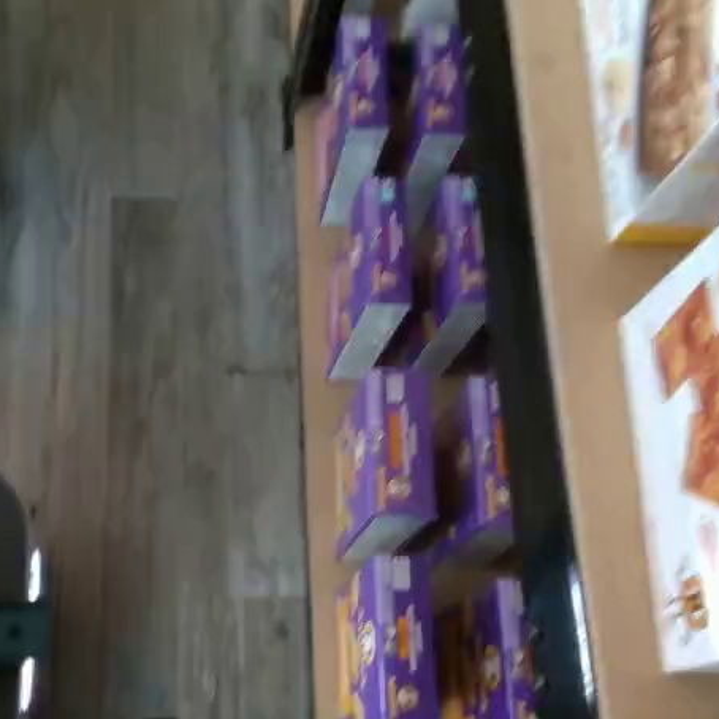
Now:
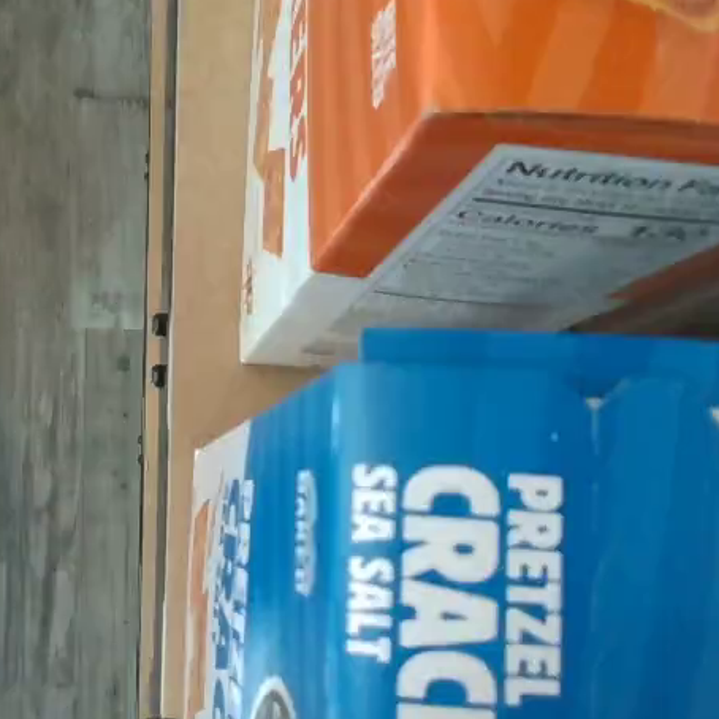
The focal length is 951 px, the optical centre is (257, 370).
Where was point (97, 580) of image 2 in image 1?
out of view
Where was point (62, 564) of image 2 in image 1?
out of view
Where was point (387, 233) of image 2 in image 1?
out of view
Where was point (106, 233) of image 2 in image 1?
[261, 501]
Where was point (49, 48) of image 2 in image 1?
[204, 332]
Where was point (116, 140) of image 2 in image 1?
[267, 412]
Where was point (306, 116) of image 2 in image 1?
out of view
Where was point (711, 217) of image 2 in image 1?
out of view
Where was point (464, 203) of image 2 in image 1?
out of view
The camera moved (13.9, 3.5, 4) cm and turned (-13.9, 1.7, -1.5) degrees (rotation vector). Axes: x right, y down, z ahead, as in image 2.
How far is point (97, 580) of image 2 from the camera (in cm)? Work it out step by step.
Match in image 1: out of view, so can't triangulate
Depth by eye ≈ 100.2 cm
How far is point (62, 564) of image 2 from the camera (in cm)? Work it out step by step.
Match in image 1: out of view, so can't triangulate
Depth by eye ≈ 99.9 cm
